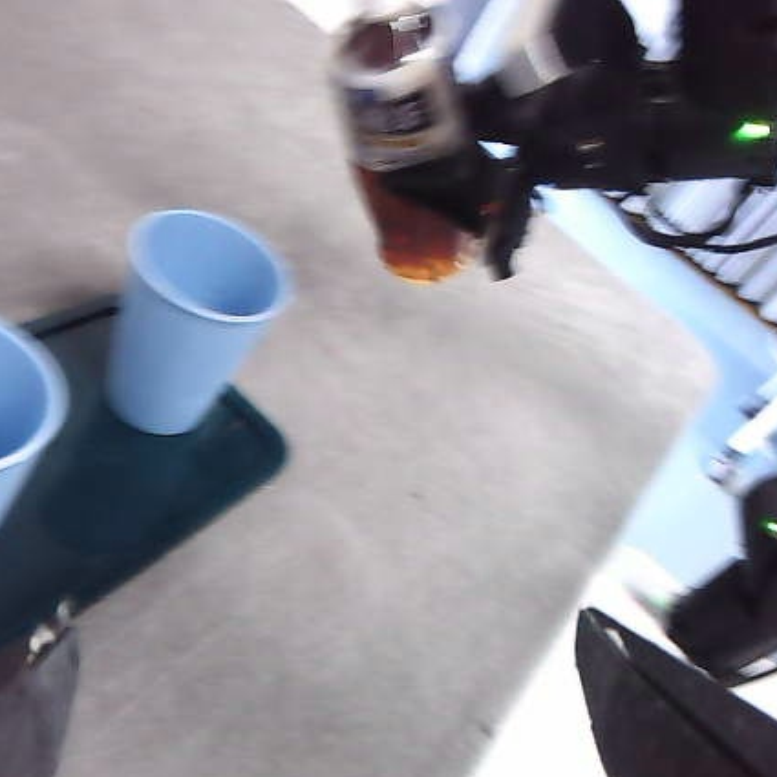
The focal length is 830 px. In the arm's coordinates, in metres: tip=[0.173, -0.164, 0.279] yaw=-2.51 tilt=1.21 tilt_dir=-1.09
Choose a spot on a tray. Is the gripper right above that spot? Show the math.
Tray: at (152, 490)
Spot straight below the gripper: below the picture
Offset right in the picture: about -0.010 m
Offset up in the picture: about 0.248 m
Picture right, in the arm's axes = (cos(yaw), sin(yaw)) = (cos(-2.51), sin(-2.51)) = (-0.807, -0.590)
Picture up, in the arm's axes = (-sin(yaw), cos(yaw)) = (0.590, -0.807)
Move = offset right * picture right + offset up * picture up = -0.010 * (-0.807, -0.590) + 0.248 * (0.590, -0.807) = (0.154, -0.194) m
Goal = tip + move = (0.173, -0.164) + (0.154, -0.194) = (0.327, -0.358) m
Distance to move = sqrt(0.154^2 + (-0.194)^2) = 0.248 m
Lined up (within 0.02 m)? 0.248 >= 0.02, so no
